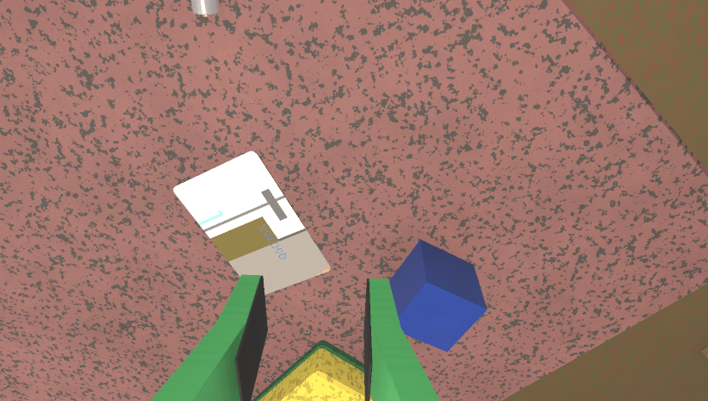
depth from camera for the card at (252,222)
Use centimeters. 24.1 centimeters
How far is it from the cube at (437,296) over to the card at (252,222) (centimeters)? 10.8 centimeters
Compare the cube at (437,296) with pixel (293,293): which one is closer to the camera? The cube at (437,296)
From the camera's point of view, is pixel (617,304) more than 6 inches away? Yes
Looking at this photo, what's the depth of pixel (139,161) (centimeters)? 22.6 centimeters
